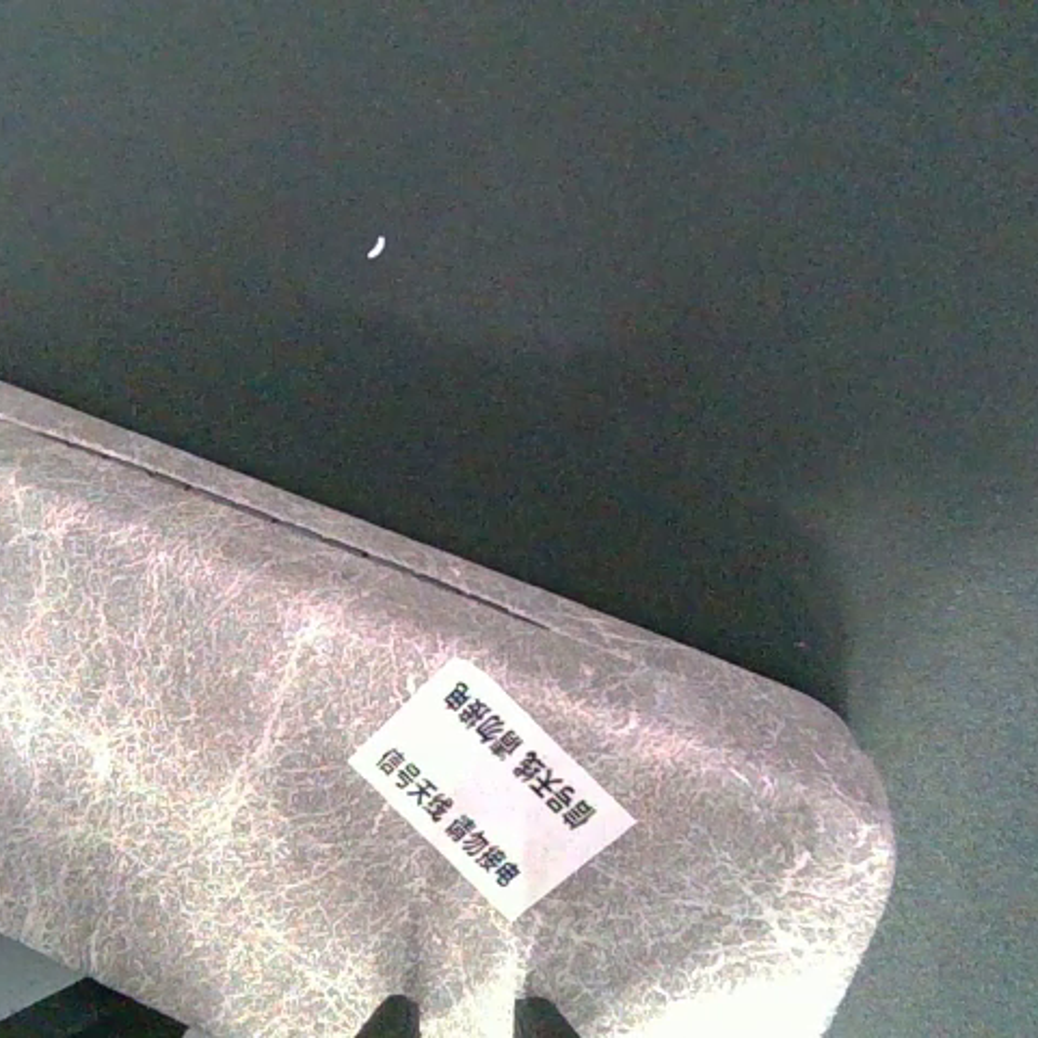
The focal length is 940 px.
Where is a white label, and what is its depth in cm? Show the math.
Location: (472, 773)
Edge pixels: (404, 704), (572, 873)
Apparent size = √((572 - 404)² + (873 - 704)²) = 238 px
Actual size ≈ 2.6 cm
Distance from the camera = focal length × actual size / apparent size = 940 × 2.6 / 238 = 10.3 cm
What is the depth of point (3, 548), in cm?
11.2
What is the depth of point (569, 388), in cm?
12.4
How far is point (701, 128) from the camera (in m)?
0.113
